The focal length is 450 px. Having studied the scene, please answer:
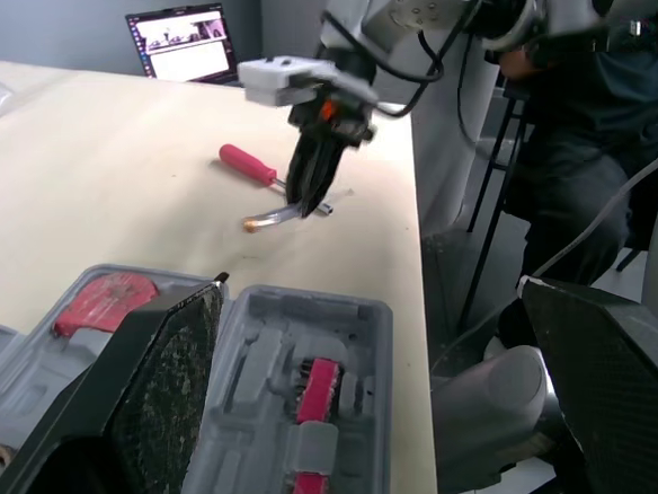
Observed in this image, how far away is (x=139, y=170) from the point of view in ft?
1.668

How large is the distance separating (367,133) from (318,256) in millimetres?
120

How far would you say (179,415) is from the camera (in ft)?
0.247

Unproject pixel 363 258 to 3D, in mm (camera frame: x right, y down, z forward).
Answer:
(32, 11, 404)

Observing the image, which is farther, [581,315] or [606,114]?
[606,114]

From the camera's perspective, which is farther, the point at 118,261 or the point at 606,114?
the point at 606,114

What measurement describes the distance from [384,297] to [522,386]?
147 mm

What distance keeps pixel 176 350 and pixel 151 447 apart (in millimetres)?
16

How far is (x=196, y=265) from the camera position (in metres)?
0.382

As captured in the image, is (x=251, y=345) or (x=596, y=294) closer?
(x=596, y=294)

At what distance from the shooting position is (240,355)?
30.1 cm

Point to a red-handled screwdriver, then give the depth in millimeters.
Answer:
[247,164], 497 millimeters

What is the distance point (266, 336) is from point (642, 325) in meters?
0.266

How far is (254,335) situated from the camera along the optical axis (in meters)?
0.315

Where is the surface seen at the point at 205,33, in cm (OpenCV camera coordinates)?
(-30.4, -52.7, 109.5)

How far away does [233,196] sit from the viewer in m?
0.474

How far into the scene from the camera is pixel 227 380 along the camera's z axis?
284mm

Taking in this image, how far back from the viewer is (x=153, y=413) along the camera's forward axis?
0.065 m
